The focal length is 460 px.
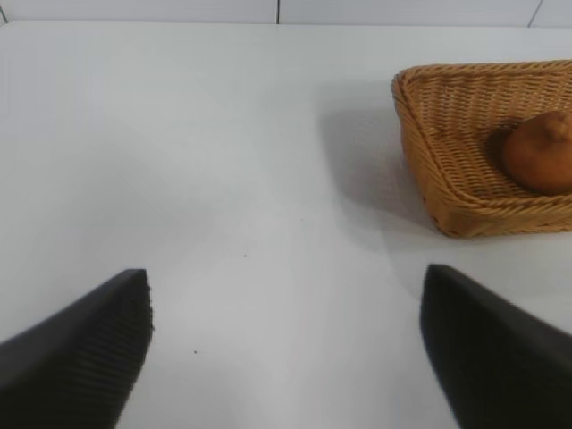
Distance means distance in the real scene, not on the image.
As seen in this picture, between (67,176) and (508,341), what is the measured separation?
481 millimetres

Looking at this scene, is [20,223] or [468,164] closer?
[20,223]

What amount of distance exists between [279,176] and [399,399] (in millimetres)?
246

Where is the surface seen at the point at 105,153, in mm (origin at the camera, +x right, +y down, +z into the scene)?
(-201, -53, 502)

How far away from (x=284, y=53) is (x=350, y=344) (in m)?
0.42

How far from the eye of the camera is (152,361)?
0.36m

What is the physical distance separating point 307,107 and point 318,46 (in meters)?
0.14

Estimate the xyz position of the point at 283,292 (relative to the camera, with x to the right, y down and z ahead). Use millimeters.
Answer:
(-7, 80, 406)

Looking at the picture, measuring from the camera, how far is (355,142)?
53.4 cm

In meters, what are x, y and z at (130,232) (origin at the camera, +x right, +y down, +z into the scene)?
(-0.153, 0.029, 0.438)

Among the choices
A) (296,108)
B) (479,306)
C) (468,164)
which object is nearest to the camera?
(479,306)

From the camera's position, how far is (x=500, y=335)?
85mm

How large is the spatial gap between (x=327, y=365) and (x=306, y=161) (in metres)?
0.23

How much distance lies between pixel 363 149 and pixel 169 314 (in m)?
0.28

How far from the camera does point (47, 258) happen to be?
41.6 cm

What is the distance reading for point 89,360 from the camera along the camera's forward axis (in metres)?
0.09

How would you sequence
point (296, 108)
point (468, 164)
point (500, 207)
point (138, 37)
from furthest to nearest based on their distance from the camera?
point (138, 37) > point (296, 108) > point (468, 164) > point (500, 207)

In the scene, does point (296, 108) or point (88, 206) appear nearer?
point (88, 206)

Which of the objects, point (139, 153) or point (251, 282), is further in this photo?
point (139, 153)

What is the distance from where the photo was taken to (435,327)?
0.12m

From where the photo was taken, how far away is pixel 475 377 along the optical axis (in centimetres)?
9.6

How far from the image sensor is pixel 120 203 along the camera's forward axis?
45.9cm

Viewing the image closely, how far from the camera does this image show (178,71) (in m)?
0.60
